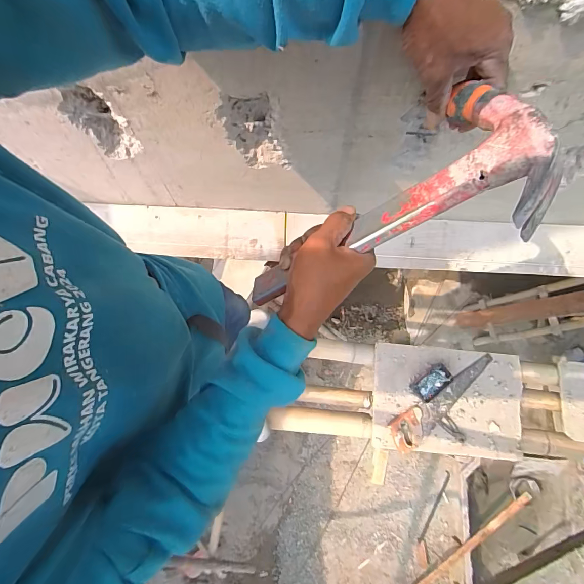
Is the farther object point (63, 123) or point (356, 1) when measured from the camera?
point (63, 123)

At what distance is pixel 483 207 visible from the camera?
24.60 inches

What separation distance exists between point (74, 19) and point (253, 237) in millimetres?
474

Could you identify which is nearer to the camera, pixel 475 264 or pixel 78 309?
pixel 78 309

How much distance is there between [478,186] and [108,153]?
20.44 inches

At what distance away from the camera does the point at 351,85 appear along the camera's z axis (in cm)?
39.5

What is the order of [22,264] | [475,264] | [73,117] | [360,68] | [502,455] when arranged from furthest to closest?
[502,455] > [475,264] > [73,117] > [360,68] > [22,264]

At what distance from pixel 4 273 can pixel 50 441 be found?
3.91 inches

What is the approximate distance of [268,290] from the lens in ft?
1.192

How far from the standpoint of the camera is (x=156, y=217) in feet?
2.234

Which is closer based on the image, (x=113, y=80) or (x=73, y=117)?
(x=113, y=80)

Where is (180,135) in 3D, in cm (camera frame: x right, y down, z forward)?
(-15.5, -21.9, 49.0)

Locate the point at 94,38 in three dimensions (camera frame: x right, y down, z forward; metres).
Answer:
(-0.140, -0.180, 0.248)

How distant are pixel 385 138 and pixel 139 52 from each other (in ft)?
1.026

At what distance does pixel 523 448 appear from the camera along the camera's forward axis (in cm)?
121.4

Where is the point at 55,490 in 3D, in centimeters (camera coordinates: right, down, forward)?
(-15.0, 12.6, 22.3)

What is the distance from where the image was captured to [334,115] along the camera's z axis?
437mm

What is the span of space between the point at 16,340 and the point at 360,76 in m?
0.395

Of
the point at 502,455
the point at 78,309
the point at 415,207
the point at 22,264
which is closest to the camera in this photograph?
the point at 22,264

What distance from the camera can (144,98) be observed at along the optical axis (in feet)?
1.411

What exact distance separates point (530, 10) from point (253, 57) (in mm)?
260

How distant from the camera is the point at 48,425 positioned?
20.1 centimetres

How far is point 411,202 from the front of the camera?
0.284 m
